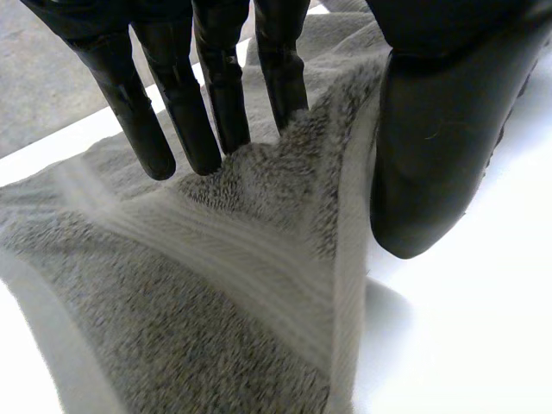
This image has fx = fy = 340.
lens-to-point (50,58) distance:
53.5 centimetres.
point (112,123) distance from viewpoint:
52.3 centimetres.
distance between point (50,58) and point (37,149):
15.0 centimetres.
point (65,60) camera range:
54.9 centimetres.
camera depth of point (21,97):
52.5 centimetres.
point (55,133) depth value:
56.1 centimetres.
point (96,86) distance to camera:
58.8 centimetres.
point (37,149) camera depth:
52.0 centimetres.
